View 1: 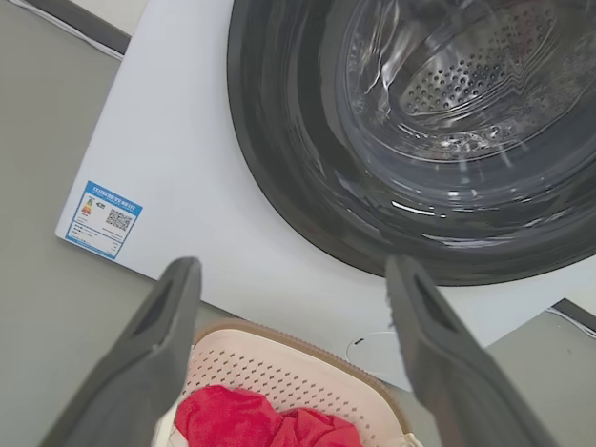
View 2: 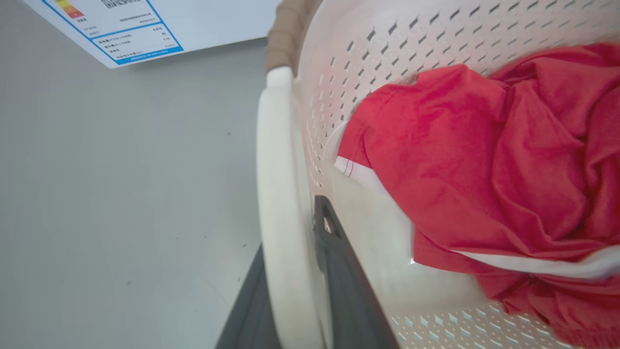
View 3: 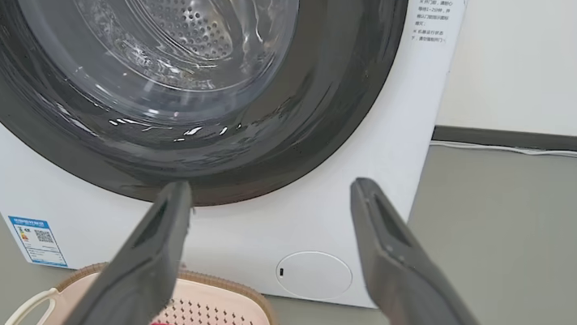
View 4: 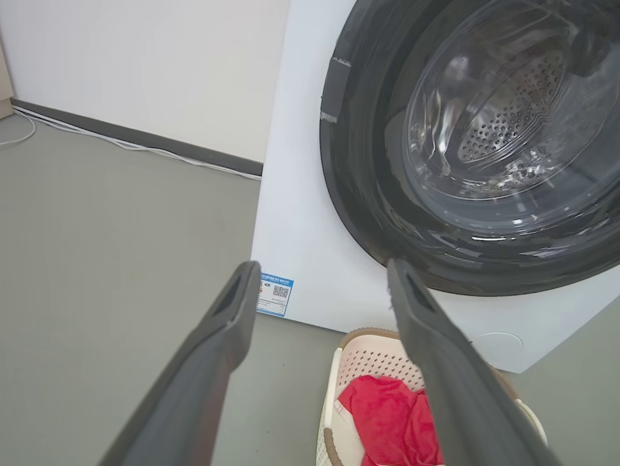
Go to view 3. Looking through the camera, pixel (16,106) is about 45.0 centimetres away.
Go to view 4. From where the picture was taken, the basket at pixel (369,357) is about 55.8 centimetres away.
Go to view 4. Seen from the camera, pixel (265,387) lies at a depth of 56.3 centimetres.
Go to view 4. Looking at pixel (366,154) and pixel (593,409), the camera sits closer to pixel (366,154).
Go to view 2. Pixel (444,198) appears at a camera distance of 19.8 centimetres.
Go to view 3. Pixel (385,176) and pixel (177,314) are 33.6 centimetres apart.
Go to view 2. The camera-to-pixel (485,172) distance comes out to 20.2 centimetres.
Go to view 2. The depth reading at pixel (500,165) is 19.5 centimetres.
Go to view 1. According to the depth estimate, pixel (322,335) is 69.4 centimetres from the camera.
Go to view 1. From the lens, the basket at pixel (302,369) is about 58.8 centimetres away.
